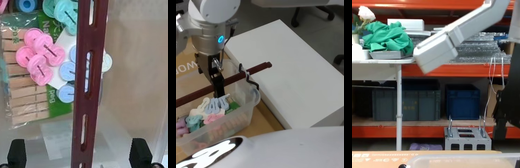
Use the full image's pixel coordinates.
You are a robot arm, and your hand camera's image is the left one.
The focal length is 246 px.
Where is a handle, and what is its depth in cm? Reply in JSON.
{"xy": [87, 96], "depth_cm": 18.7}
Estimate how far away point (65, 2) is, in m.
0.257
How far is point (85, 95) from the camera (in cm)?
18.7
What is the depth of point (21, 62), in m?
0.290
